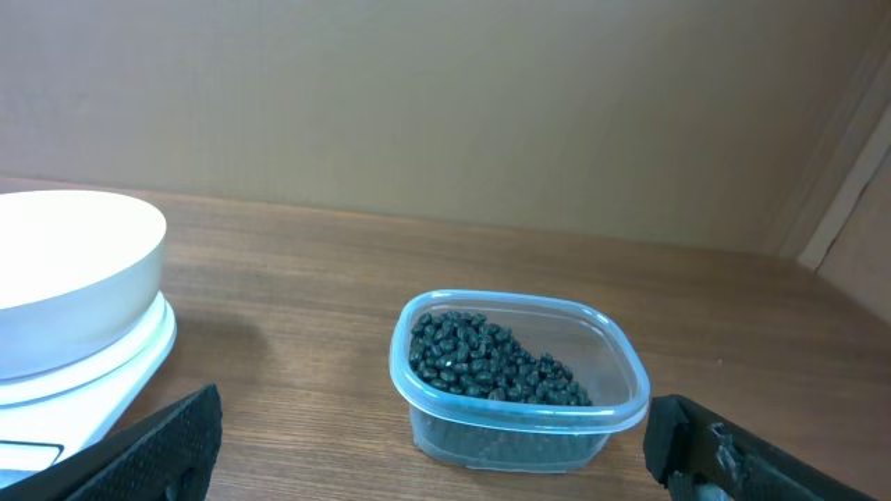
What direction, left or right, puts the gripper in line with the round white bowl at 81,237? left
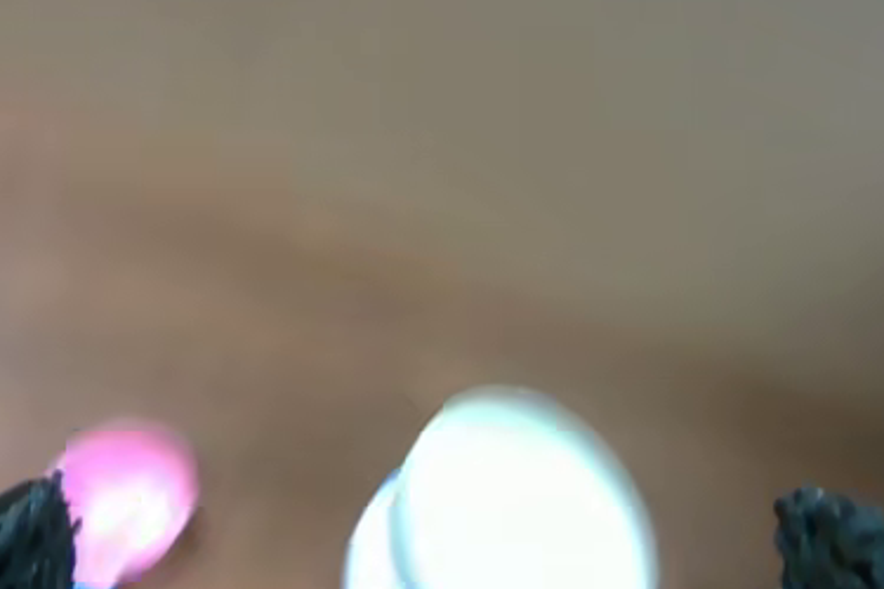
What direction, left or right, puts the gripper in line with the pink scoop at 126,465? left
